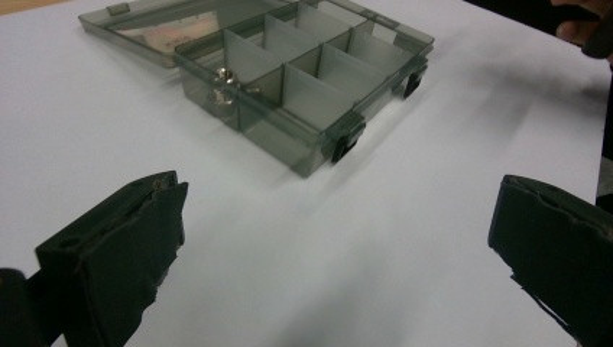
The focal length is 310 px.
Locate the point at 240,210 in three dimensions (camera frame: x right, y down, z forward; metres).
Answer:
(-0.040, 0.022, 0.192)

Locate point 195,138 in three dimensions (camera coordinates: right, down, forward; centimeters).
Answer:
(-8.0, -2.6, 22.5)

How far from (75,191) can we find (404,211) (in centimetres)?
20.4

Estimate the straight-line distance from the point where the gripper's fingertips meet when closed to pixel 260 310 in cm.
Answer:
8.2

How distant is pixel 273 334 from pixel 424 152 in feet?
0.581

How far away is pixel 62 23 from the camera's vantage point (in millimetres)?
296

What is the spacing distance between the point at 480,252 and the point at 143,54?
30.4 cm

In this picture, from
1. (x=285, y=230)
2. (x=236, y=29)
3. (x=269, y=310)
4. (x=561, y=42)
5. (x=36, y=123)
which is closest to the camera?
(x=269, y=310)

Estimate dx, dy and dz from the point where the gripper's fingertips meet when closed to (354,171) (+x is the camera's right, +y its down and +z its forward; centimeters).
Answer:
(2.5, -0.9, 11.4)

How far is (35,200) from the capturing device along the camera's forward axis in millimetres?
177

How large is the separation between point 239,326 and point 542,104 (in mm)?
364

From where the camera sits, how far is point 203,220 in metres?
0.184

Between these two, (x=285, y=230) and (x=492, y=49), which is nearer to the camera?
(x=285, y=230)

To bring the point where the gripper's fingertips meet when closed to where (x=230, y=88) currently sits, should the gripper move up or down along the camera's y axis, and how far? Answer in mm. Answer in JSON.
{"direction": "up", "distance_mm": 63}

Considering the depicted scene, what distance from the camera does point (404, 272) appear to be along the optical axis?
18.2 cm

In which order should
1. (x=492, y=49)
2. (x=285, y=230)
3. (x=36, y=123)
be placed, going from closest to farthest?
(x=285, y=230) → (x=36, y=123) → (x=492, y=49)

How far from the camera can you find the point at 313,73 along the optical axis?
27.1 centimetres

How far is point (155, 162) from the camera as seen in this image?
0.678ft

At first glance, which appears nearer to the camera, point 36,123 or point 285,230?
point 285,230

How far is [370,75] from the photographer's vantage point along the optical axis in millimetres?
247

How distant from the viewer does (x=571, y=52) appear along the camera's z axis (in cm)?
42.6

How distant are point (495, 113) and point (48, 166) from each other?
14.39 inches

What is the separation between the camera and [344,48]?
0.293 meters

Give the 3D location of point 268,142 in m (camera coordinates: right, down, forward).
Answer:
(-0.027, -0.022, 0.217)

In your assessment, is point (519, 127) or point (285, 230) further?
point (519, 127)

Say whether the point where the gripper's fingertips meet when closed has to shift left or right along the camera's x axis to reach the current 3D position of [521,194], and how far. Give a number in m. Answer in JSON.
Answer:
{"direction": "right", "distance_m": 0.044}

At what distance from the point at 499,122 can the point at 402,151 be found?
0.121 m
